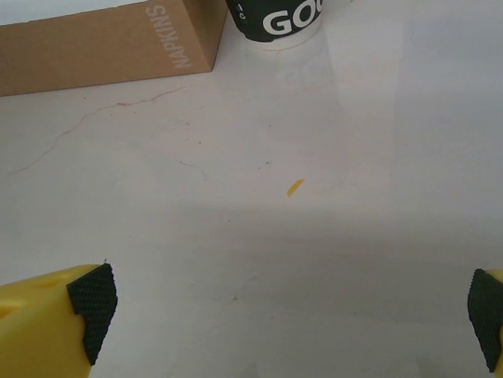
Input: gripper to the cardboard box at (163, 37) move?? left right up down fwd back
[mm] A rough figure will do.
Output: left by 83, up by 34, forward by 176
